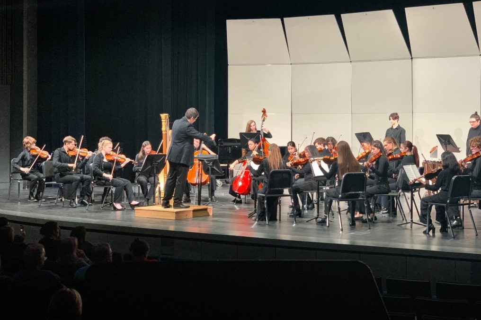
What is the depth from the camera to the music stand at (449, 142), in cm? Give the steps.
Edge pixels: (436, 134), (459, 152)
True size parallel to the image plane ~ 42.9 cm
Apparent size = sqrt((459 - 436)**2 + (152 - 134)**2) = 29 px
Focal length ~ 590 px
Distance from the camera = focal length * true size / apparent size = 590 * 42.9 / 29 = 872.8 cm
